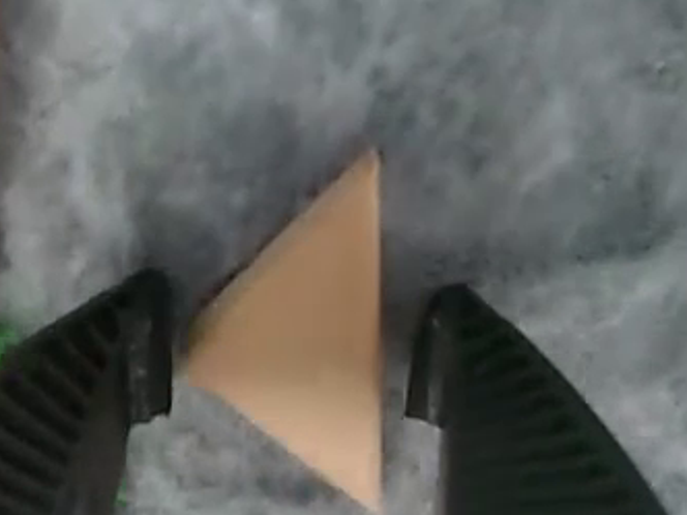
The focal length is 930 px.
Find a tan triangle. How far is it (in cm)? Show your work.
Location: (288, 350)
Opposite edges: (199, 331), (379, 331)
Span in pixels = 379 − 199 = 180 px
Physical span ≈ 2.2 cm
Distance = focal length × physical span ÷ span in pixels = 930 × 2.2 ÷ 180 = 11.4 cm
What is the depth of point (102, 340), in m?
0.105
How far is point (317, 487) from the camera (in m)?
0.128
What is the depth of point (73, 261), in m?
0.117
